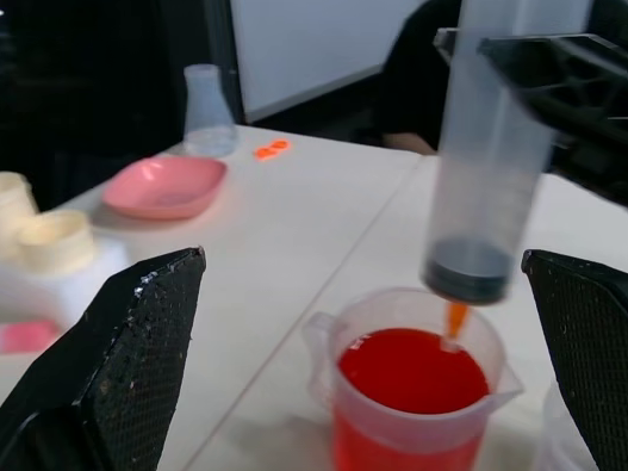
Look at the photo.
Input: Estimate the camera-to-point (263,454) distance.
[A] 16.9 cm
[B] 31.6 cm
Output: B
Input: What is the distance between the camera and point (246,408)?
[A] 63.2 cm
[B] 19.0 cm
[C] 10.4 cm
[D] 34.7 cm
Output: D
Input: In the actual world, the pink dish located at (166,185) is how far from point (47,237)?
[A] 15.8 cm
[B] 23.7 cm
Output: B
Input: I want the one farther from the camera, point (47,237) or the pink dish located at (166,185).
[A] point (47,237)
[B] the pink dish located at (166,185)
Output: B
